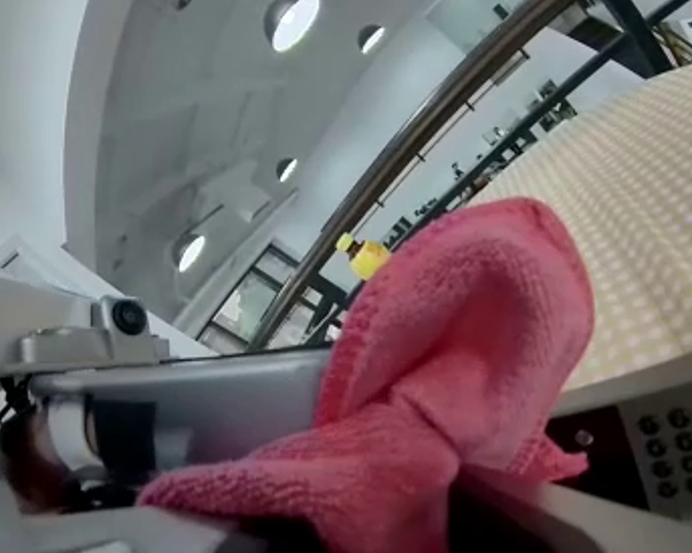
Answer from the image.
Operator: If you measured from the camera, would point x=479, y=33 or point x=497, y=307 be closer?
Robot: point x=497, y=307
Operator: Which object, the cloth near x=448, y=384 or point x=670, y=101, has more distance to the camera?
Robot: point x=670, y=101
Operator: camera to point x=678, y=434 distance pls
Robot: 8.7 cm
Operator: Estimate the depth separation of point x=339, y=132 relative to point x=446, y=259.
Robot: 754.5 cm
